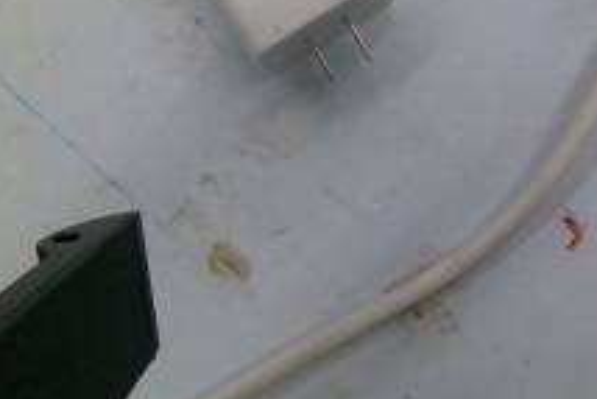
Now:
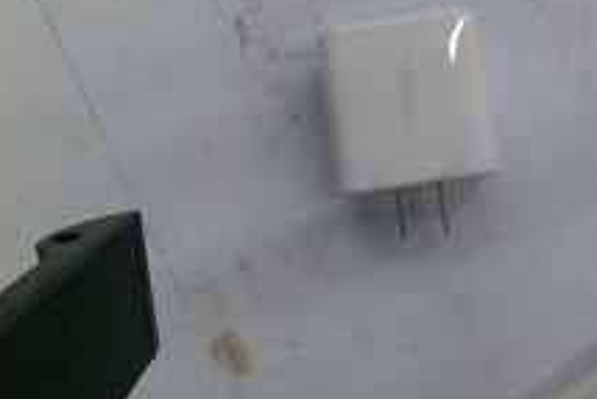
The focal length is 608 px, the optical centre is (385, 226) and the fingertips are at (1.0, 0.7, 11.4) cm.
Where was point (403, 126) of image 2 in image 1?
out of view
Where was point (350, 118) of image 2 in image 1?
out of view
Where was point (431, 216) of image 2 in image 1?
[358, 61]
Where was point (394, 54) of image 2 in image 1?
out of view
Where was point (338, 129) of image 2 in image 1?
out of view
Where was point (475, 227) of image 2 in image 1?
[402, 52]
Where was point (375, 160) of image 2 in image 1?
[269, 12]
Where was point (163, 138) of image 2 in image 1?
[89, 92]
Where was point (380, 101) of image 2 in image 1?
out of view
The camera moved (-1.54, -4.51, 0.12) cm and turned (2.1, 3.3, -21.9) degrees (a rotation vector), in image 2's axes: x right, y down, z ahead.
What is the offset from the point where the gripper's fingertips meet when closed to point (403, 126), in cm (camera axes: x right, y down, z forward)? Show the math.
Match in image 1: out of view, so can't triangulate
Estimated depth ~ 16.9 cm
Right of the camera = (x - centre x) * depth / focal length = (403 - 385) * 16.9 / 608 = 0.5 cm
Down from the camera = (y - centre y) * depth / focal length = (126 - 226) * 16.9 / 608 = -2.8 cm
From the fingertips = (right, down, depth) - fingertips = (0.5, -2.8, 16.9) - (1.0, 0.7, 11.4) = (-0.5, -3.5, 5.5) cm
Between the fingers? no
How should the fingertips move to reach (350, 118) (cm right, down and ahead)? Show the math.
Match in image 1: out of view, so can't triangulate
Estimated depth ~ 17.0 cm
Right of the camera = (x - centre x) * depth / focal length = (350 - 385) * 17.0 / 608 = -1.0 cm
Down from the camera = (y - centre y) * depth / focal length = (118 - 226) * 17.0 / 608 = -3.0 cm
From the fingertips = (right, down, depth) - fingertips = (-1.0, -3.0, 17.0) - (1.0, 0.7, 11.4) = (-2.0, -3.7, 5.6) cm
Between the fingers? no
